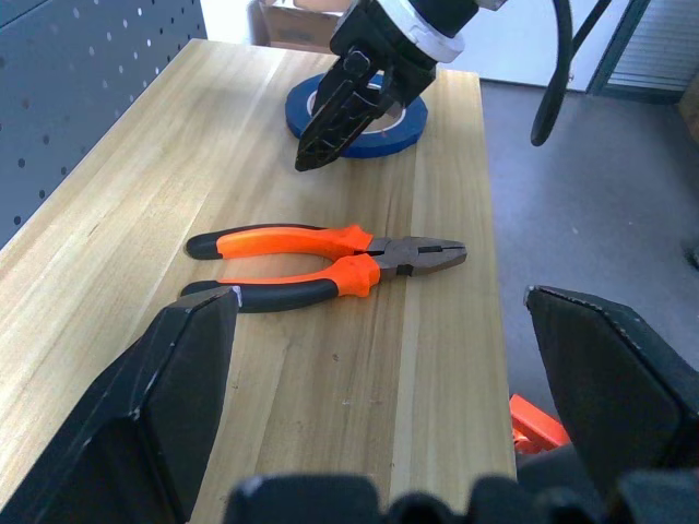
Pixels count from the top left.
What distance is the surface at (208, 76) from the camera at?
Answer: about 39 centimetres
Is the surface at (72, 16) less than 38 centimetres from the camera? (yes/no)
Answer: yes
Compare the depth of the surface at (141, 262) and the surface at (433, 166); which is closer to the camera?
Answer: the surface at (141, 262)
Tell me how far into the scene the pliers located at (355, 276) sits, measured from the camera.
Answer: about 23 centimetres
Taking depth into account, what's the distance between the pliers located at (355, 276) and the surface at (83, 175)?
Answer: about 21 centimetres
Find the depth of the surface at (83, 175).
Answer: about 29 centimetres
